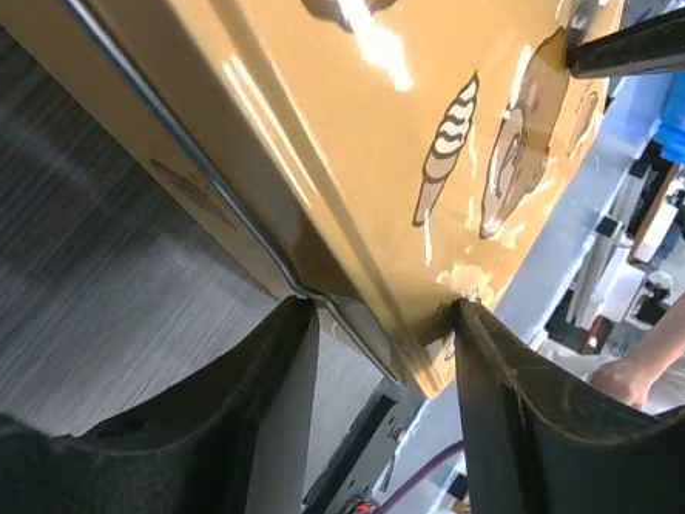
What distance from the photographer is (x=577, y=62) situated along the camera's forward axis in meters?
0.129

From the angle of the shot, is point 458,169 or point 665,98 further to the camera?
point 665,98

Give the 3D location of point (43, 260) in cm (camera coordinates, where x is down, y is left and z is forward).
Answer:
(0.0, 5.4, 11.6)

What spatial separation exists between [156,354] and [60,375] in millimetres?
27

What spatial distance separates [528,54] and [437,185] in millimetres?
34

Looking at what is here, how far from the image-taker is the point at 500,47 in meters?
0.100

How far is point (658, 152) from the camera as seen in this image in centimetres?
98.4

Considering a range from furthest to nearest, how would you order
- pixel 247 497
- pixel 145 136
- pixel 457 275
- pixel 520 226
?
pixel 520 226 → pixel 457 275 → pixel 145 136 → pixel 247 497

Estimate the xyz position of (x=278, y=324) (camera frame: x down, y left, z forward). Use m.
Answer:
(0.013, 0.012, 0.123)

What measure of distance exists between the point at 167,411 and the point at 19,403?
6.2 centimetres

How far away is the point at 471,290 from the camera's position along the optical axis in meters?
0.149

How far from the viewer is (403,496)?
41.8 cm

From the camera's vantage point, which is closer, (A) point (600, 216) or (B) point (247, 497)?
(B) point (247, 497)

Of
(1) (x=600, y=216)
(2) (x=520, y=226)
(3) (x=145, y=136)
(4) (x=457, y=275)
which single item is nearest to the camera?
(3) (x=145, y=136)

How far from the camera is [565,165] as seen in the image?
17.0 cm

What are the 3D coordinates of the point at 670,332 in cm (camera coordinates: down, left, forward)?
(13.5, -58.4, 103.3)

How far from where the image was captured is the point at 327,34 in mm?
64

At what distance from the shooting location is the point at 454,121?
98 millimetres

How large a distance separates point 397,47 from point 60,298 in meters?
0.085

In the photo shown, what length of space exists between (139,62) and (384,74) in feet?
0.094

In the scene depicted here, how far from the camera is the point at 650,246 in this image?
8.785ft

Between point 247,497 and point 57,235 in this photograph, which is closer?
point 247,497

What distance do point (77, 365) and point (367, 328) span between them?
6.4 cm
